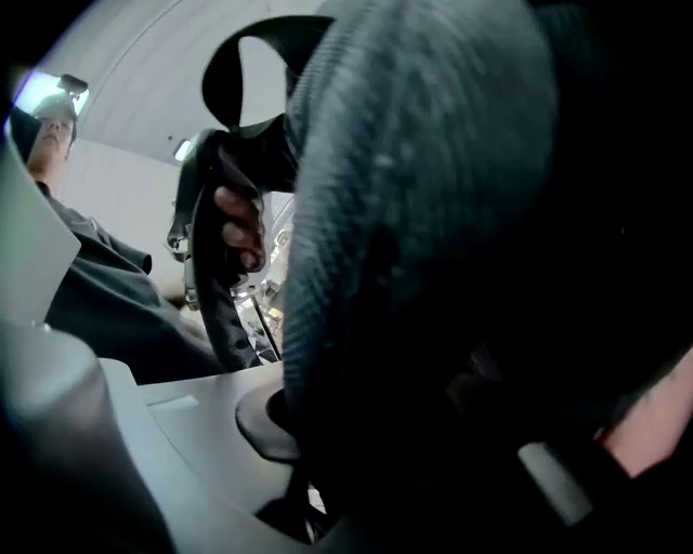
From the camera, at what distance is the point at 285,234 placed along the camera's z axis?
11.184 ft
